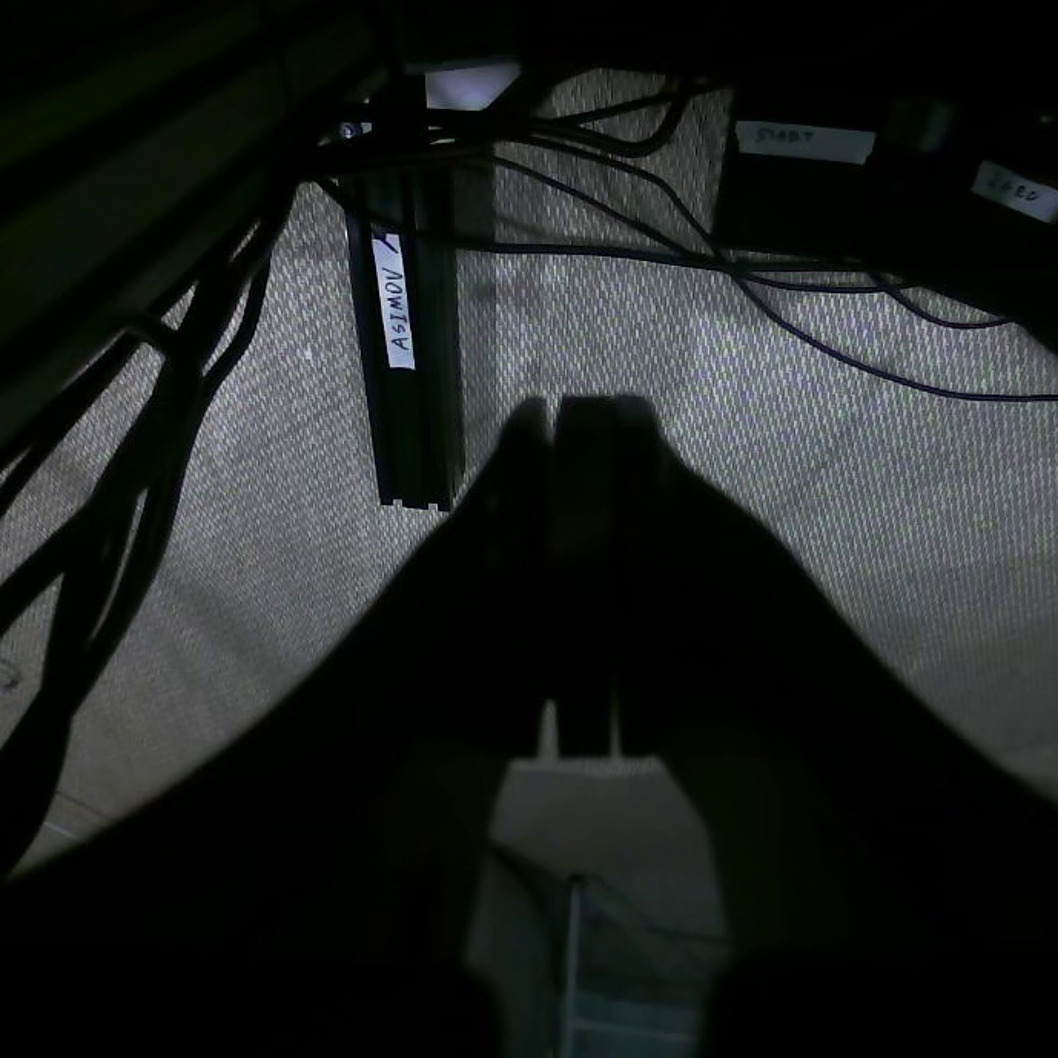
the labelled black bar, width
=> 76 mm
